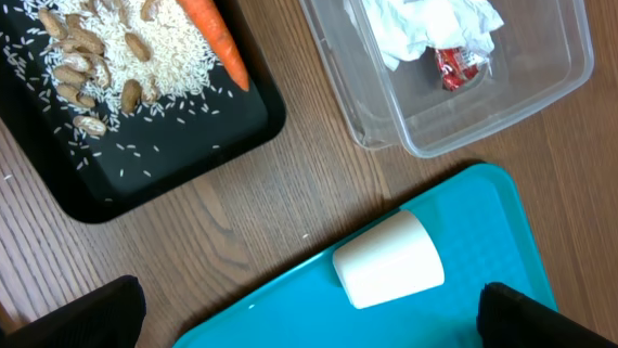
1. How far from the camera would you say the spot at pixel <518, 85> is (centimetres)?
Estimated at 34.5 centimetres.
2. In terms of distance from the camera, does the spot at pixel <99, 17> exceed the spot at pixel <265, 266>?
no
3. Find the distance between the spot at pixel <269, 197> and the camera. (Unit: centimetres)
Roughly 34.1 centimetres from the viewpoint.
